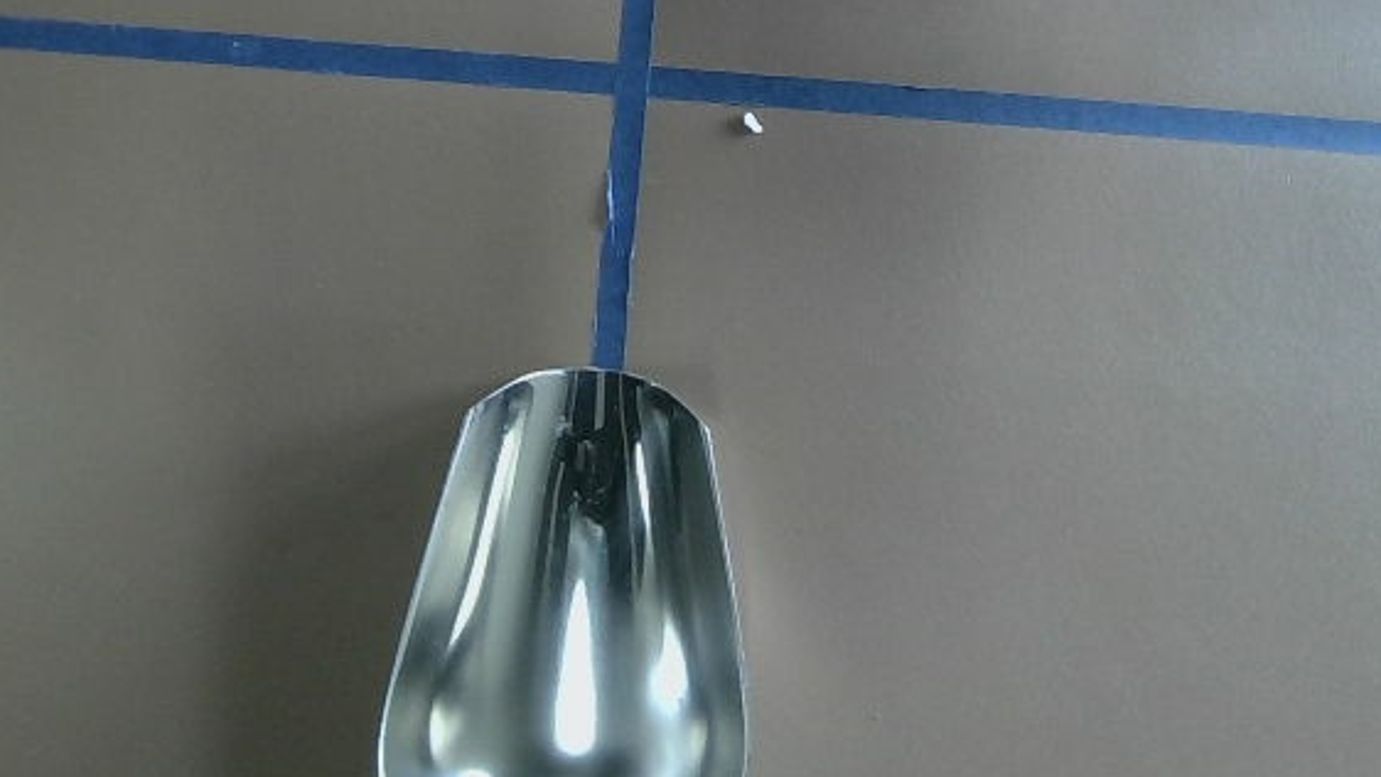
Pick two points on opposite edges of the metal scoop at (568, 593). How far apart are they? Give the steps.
True size ≈ 9.0 cm
Edges: (414, 593), (731, 593)
Apparent size = 731 − 414 = 317 px
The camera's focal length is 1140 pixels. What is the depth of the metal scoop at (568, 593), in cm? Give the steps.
Distance from the camera = focal length × true size ÷ apparent size = 1140 × 9.0 ÷ 317 = 32.4 cm
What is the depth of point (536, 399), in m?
0.335
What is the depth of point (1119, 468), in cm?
34.4
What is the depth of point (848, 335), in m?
0.346
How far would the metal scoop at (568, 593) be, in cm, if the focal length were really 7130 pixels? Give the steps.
Distance from the camera = focal length × true size ÷ apparent size = 7130 × 9.0 ÷ 317 = 202.4 cm
